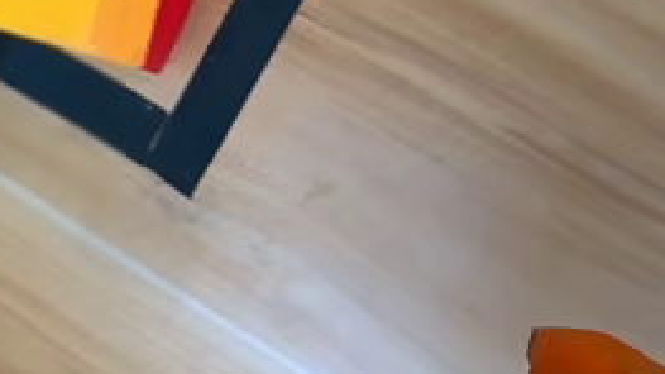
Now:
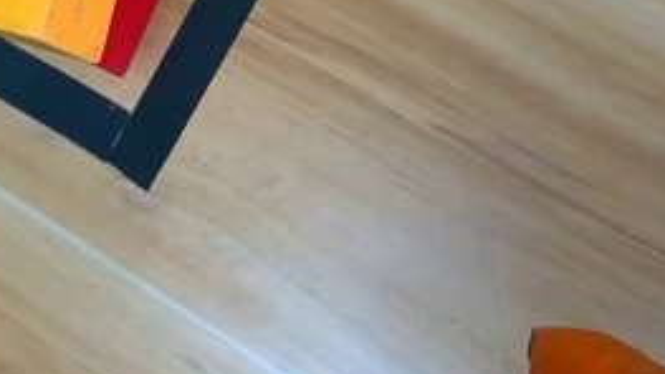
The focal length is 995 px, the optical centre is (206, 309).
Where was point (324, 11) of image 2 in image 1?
[385, 2]
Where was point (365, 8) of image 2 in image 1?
[430, 0]
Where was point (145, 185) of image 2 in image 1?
[187, 192]
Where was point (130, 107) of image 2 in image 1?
[169, 106]
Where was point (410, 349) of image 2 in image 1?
[478, 370]
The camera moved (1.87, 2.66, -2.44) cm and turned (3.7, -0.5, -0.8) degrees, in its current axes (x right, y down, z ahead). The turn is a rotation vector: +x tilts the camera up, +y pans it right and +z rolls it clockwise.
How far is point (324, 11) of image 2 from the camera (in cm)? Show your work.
In image 1: (385, 2)
Lens distortion: small
With the camera's turn undone = (385, 2) rotated by (-3.7, 0.5, 0.8) degrees = (395, 73)
Disparity in x = 395 − 324 = 71 px
Pixels from centre = 395 − 206 = 189 px
Depth = (focal length × move right − pixels from centre × move ahead) ÷ disparity = (995 × 1.87 − 189 × (-2.44)) ÷ 71 = (1860.65 − (-461.16)) ÷ 71 = 2321.81 ÷ 71 = 32.7 cm
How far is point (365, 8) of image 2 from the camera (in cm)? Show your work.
In image 1: (430, 0)
Lens distortion: small
With the camera's turn undone = (430, 0) rotated by (-3.7, 0.5, 0.8) degrees = (439, 72)
Disparity in x = 439 − 365 = 74 px
Pixels from centre = 439 − 206 = 233 px
Depth = (focal length × move right − pixels from centre × move ahead) ÷ disparity = (995 × 1.87 − 233 × (-2.44)) ÷ 74 = (1860.65 − (-568.52)) ÷ 74 = 2429.17 ÷ 74 = 32.8 cm
